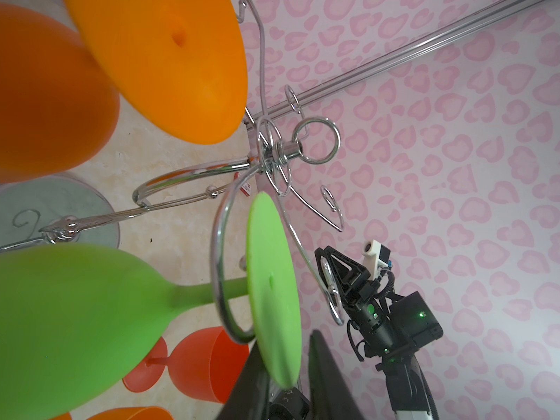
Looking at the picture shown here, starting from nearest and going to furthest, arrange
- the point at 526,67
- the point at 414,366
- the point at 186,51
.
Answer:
the point at 186,51
the point at 414,366
the point at 526,67

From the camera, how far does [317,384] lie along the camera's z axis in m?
0.068

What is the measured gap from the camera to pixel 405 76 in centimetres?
69.4

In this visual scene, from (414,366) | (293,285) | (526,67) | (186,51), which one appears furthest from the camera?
(526,67)

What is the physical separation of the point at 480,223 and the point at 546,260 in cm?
16.0

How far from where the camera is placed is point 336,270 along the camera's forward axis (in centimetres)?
41.0

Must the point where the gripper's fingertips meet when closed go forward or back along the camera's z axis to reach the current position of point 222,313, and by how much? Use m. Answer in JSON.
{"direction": "back", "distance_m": 0.020}

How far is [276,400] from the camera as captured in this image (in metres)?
0.478

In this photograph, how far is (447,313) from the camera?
25.44 inches

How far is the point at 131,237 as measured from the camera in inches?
15.69

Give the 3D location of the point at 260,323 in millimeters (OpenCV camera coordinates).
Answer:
(-6, 33, 73)

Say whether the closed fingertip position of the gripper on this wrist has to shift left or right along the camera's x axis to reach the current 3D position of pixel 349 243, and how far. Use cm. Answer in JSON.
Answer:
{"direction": "right", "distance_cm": 22.7}

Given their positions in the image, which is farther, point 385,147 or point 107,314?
point 385,147

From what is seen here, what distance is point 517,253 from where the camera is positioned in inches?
23.20

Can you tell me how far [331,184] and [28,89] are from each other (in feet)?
2.416

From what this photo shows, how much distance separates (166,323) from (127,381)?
348 mm

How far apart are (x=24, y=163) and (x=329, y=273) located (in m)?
0.379

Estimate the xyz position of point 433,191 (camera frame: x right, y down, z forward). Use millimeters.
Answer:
(449, -49, 667)

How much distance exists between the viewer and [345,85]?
748mm

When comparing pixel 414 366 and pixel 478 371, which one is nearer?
pixel 414 366

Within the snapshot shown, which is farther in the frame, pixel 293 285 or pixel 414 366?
pixel 414 366

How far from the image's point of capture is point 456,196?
0.644 m

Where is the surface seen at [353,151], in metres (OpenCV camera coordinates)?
(0.240, -0.180, 0.759)

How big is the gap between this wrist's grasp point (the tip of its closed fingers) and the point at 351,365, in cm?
80.4

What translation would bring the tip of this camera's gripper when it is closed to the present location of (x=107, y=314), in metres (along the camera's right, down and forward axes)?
(-0.070, -0.013, 0.000)

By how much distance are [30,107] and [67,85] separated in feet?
0.062

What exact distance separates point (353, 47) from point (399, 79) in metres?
0.179
